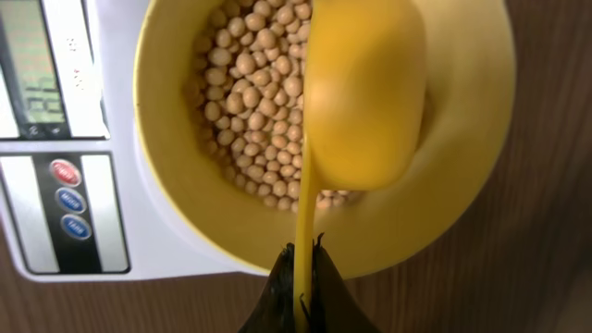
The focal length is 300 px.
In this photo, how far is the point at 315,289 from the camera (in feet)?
0.232

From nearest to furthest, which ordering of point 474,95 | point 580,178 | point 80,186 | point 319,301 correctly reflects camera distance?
1. point 319,301
2. point 474,95
3. point 80,186
4. point 580,178

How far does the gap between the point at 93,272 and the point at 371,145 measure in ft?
0.537

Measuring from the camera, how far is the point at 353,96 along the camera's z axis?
9.0 cm

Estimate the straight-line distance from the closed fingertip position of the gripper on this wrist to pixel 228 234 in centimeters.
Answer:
2.9

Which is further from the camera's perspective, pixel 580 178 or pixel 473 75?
pixel 580 178

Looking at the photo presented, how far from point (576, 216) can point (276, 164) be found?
0.827ft

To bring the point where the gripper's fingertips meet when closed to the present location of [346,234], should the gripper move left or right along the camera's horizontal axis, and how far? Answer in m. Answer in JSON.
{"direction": "right", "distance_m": 0.023}

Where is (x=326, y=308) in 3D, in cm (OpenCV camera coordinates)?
(0.7, 3.0, 6.2)

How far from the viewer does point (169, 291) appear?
0.639 ft

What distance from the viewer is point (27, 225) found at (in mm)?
154

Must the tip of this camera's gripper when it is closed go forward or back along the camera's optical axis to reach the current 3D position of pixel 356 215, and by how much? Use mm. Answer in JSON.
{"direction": "forward", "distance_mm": 39}

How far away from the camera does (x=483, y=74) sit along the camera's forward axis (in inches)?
4.35

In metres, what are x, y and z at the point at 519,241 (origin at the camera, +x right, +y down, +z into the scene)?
(0.175, 0.060, 0.230)

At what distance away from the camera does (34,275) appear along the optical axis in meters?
0.162

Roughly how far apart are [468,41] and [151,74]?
112 mm

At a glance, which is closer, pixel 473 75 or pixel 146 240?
pixel 473 75

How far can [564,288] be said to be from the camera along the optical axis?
0.253 metres

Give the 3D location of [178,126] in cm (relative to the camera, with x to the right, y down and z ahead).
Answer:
(-4.4, -1.5, 11.4)

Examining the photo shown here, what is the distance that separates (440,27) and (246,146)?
0.090m

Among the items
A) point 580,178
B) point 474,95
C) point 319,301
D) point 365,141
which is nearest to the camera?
point 319,301

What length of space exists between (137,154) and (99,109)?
0.087 feet

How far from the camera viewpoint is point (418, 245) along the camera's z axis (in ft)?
0.371

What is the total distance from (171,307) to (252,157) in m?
0.133

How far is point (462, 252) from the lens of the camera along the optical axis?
22.4 cm

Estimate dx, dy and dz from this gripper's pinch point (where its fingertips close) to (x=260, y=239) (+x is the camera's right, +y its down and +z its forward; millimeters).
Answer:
(-12, -6, 20)

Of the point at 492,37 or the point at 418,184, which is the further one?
the point at 418,184
